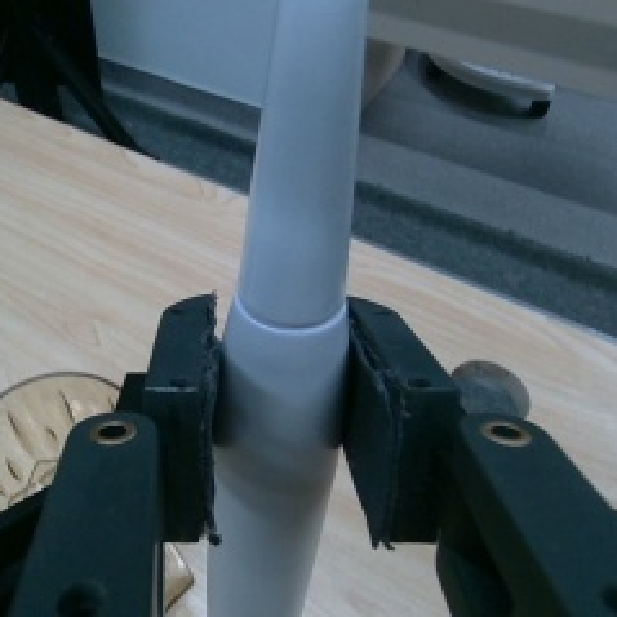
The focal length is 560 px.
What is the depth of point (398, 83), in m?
1.720
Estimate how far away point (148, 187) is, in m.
0.481
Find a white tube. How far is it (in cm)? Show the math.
Location: (285, 336)
Endpoints: (234, 302), (344, 311)
Apparent size = √((344 − 234)² + (311 − 302)²) = 110 px
Real size ≈ 1.7 cm
Distance = focal length × real size / apparent size = 560 × 1.7 / 110 = 8.7 cm
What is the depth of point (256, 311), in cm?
8.3
